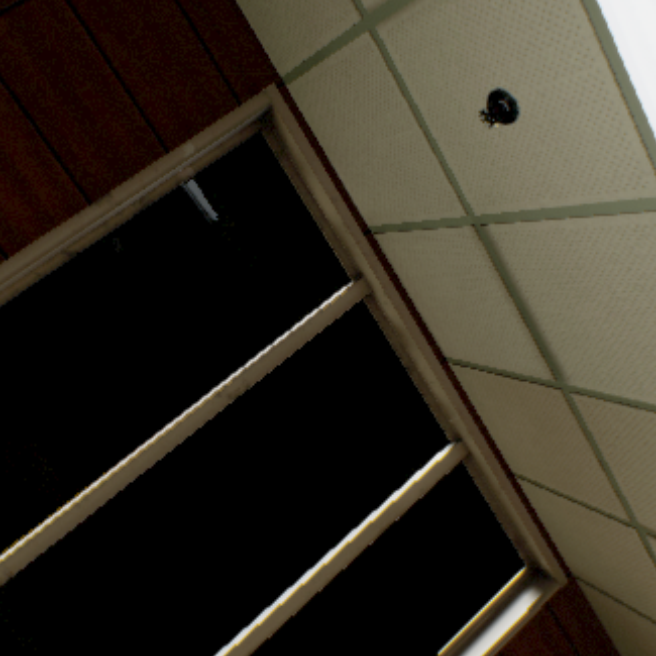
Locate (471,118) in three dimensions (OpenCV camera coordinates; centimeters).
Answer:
(56, -85, 265)

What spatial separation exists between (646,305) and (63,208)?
2.69 metres

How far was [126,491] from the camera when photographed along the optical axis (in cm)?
366

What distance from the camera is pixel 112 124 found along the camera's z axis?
10.7ft

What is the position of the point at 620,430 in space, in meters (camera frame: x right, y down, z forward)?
(1.39, 0.49, 3.27)

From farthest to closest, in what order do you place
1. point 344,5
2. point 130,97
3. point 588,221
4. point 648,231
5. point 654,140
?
point 130,97
point 344,5
point 588,221
point 648,231
point 654,140

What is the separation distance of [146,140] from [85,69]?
1.49 ft

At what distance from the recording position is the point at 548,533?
4856 mm

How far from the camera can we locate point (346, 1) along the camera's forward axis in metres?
2.77

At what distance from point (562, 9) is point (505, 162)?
70 cm

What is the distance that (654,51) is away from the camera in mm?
1913

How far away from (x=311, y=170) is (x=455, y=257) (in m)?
1.00

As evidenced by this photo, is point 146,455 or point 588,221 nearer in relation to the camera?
point 588,221

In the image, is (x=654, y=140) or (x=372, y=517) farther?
(x=372, y=517)

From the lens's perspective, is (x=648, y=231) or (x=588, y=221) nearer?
(x=648, y=231)

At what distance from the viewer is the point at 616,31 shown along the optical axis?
6.42 feet

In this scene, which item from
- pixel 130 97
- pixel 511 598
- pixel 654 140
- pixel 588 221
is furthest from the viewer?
pixel 511 598

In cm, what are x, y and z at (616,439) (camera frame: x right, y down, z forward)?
(140, 54, 334)

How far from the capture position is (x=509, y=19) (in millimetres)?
2205

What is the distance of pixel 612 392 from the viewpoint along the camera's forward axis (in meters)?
3.12

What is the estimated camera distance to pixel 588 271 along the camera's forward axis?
2.71 meters

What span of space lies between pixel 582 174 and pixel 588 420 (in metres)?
1.50

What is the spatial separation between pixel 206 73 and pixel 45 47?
2.74 feet
